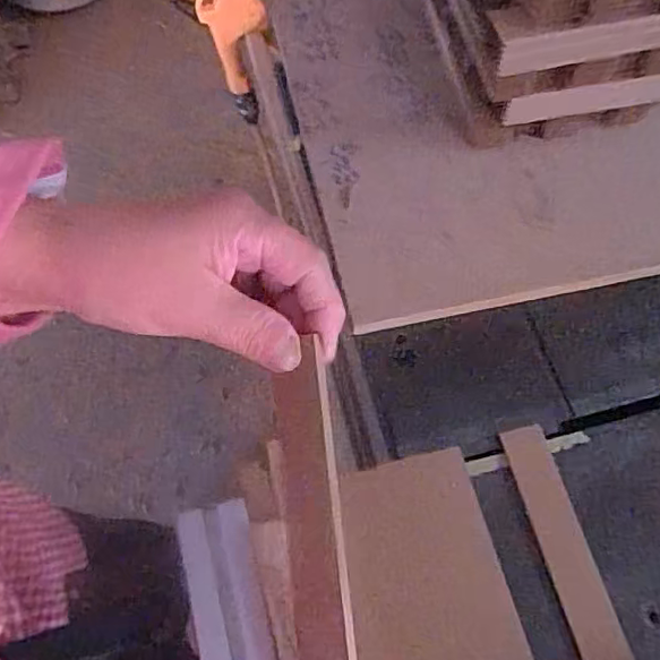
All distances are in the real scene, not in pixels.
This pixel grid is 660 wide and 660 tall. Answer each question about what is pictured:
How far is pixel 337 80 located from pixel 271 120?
0.08m

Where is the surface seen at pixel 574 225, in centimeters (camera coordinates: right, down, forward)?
(17.8, -7.6, 48.4)

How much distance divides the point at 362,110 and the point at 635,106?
0.21 metres

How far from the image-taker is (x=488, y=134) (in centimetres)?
50.8

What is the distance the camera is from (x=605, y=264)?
0.47m

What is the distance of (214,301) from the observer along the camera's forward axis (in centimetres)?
26.6

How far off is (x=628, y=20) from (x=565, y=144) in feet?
0.35

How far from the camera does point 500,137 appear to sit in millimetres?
508

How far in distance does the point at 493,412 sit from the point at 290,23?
1.225ft

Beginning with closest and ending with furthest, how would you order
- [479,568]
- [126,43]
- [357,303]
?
[479,568], [357,303], [126,43]

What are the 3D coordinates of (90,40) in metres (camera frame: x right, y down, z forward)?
(-0.581, -0.702, 1.573)

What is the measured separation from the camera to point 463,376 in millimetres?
455

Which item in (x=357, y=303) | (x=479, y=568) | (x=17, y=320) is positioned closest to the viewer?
(x=17, y=320)

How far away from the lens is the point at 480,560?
41.2 cm

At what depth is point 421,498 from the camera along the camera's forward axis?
1.386 ft

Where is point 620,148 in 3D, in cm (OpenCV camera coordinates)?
(22.1, -13.8, 50.2)

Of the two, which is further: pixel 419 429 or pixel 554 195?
pixel 554 195

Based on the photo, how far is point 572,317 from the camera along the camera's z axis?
0.47 meters

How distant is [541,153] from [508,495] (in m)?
0.26

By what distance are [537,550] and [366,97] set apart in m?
0.35

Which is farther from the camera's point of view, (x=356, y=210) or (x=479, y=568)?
(x=356, y=210)

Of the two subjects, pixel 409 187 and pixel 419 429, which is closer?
pixel 419 429

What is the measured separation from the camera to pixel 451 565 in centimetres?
41.0
